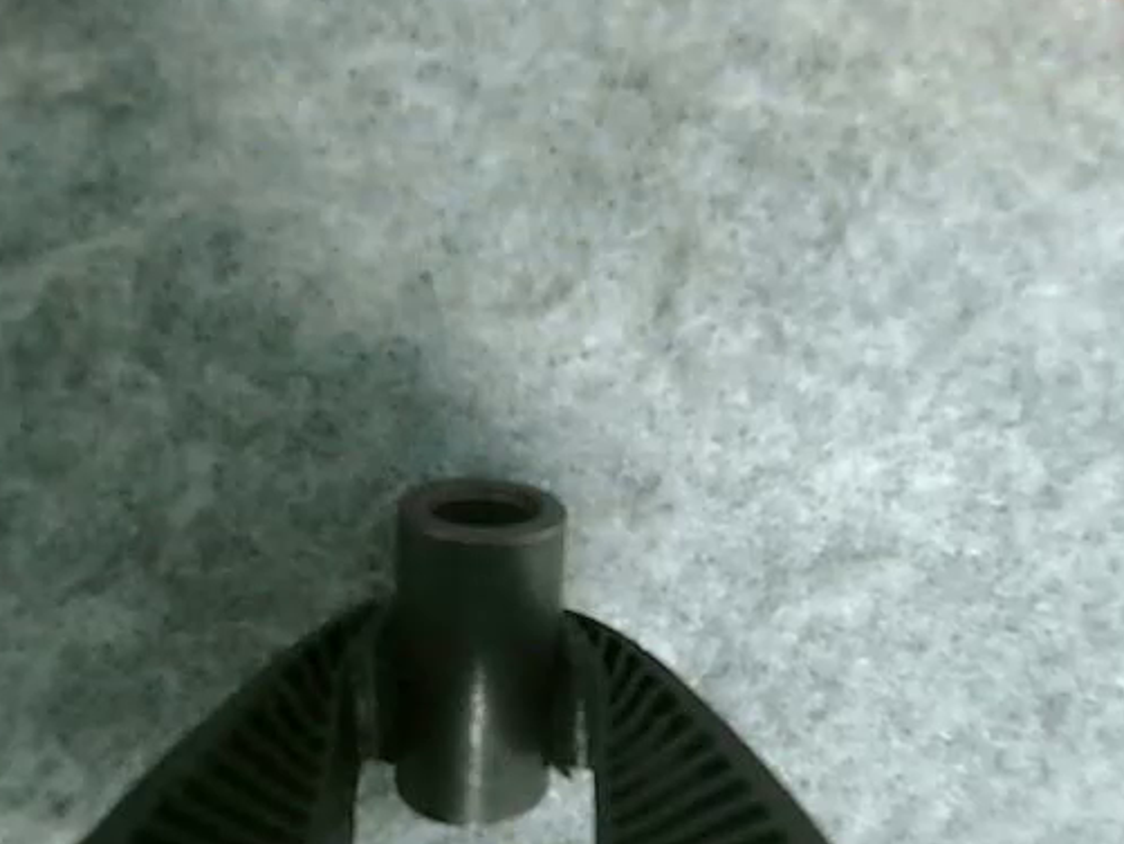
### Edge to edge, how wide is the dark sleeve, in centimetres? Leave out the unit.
2.2

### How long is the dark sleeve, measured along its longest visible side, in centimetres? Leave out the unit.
3.7

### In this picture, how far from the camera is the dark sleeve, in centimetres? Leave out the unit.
10.2

